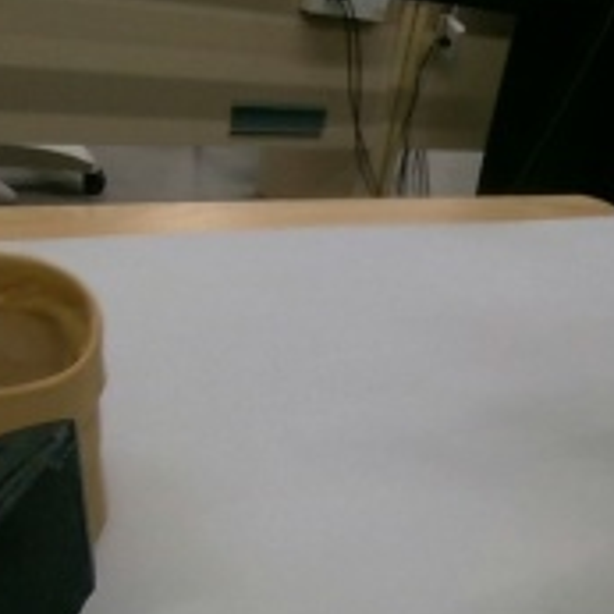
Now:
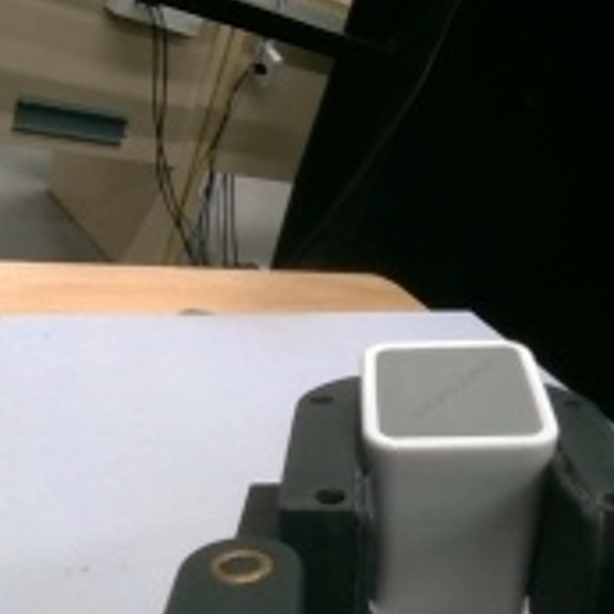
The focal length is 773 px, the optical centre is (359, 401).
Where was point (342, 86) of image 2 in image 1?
[525, 44]
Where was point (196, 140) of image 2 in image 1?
[390, 120]
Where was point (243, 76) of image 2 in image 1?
[428, 52]
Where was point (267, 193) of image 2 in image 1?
[457, 167]
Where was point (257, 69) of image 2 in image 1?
[441, 42]
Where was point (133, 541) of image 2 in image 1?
[408, 372]
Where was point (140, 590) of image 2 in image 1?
[420, 402]
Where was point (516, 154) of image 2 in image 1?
out of view
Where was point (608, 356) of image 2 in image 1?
out of view
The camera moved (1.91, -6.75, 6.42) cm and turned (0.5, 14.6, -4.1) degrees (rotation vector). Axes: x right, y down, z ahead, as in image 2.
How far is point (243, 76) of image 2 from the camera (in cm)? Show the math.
Same point in image 1: (428, 52)
Lens distortion: small
With the camera's turn undone = (428, 52) rotated by (-0.5, -14.6, 4.1) degrees = (255, 57)
Parallax in y = 57 - 76 = -19 px
Pixels from centre = 57 - 401 = -344 px
Depth = (focal length * move down - pixels from centre * move ahead) / parallax = (773 * (-6.75) - (-344) * 6.42) / (-19) = (-5217.75 - (-2208.48)) / (-19) = -3009.27 / (-19) = 158.4 cm
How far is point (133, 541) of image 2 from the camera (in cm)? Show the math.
Same point in image 1: (408, 372)
Lens distortion: small
With the camera's turn undone = (408, 372) rotated by (-0.5, -14.6, 4.1) degrees = (211, 375)
Parallax in y = 375 - 541 = -166 px
Pixels from centre = 375 - 401 = -26 px
Depth = (focal length * move down - pixels from centre * move ahead) / parallax = (773 * (-6.75) - (-26) * 6.42) / (-166) = (-5217.75 - (-166.92)) / (-166) = -5050.83 / (-166) = 30.4 cm
